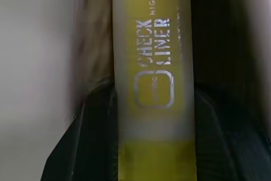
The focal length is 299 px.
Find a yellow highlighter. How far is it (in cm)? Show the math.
Pixel: (153, 62)
Edge pixels: (115, 73), (193, 72)
Span in pixels = sqrt((193 - 115)^2 + (73 - 72)^2) = 78 px
True span ≈ 2.3 cm
Depth = focal length * true span / span in pixels = 299 * 2.3 / 78 = 8.8 cm
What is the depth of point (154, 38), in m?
0.089
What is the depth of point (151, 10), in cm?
9.0
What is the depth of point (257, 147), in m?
0.063
